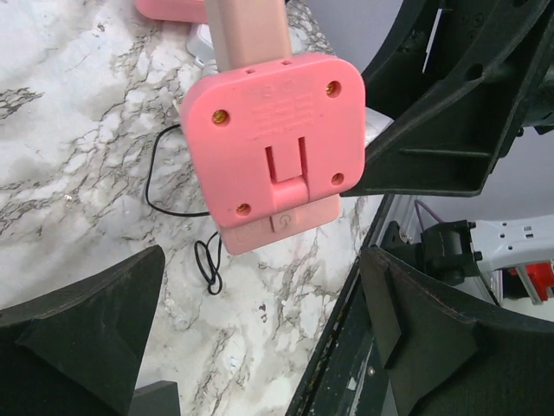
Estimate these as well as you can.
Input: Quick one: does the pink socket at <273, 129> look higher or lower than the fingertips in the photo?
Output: higher
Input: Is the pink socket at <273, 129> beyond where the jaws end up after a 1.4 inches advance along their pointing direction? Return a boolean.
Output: false
